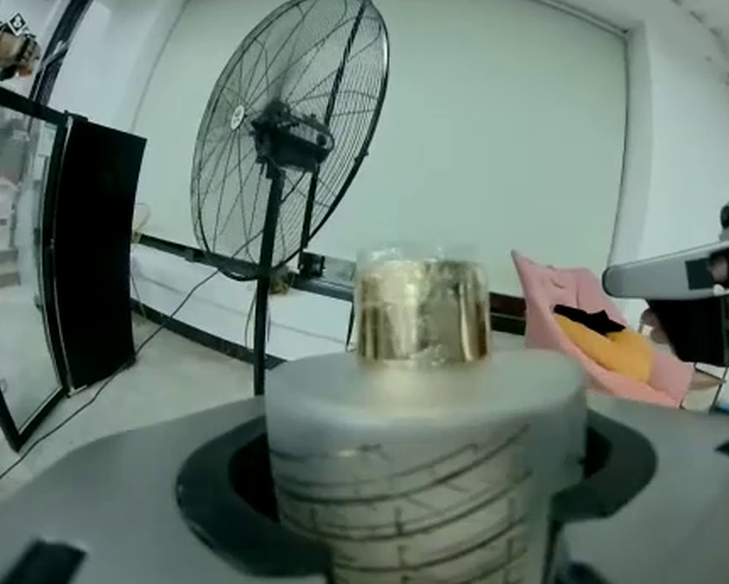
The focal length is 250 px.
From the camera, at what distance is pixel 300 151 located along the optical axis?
24.89 inches

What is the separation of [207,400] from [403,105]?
5.680 feet

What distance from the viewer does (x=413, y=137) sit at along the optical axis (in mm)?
1159

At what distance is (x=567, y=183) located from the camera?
100.2 cm

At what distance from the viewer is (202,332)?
57.22 inches

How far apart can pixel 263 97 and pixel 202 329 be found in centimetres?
132.5

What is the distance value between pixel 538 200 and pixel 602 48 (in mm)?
1205

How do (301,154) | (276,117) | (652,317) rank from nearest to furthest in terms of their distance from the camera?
1. (652,317)
2. (276,117)
3. (301,154)

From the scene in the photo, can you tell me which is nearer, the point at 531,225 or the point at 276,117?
the point at 276,117

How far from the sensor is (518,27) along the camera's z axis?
0.82 meters

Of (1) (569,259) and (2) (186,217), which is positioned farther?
(2) (186,217)

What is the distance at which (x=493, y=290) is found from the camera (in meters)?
1.25

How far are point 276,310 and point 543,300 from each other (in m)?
1.22

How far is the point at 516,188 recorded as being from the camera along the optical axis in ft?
3.57

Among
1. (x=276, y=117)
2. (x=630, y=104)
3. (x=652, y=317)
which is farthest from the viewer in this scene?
(x=630, y=104)

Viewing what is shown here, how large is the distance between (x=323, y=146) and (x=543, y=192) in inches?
44.85

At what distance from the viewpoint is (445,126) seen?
110.0 cm

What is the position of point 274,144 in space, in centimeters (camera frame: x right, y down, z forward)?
(-24.6, -36.8, 59.2)

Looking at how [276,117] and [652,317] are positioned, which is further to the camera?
[276,117]

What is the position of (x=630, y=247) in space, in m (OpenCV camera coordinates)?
(1.375, -0.187, 0.871)

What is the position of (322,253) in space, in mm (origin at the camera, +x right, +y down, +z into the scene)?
(-241, -215, 1438)

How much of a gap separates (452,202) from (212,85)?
5.813 ft

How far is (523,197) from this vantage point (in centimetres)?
109.0
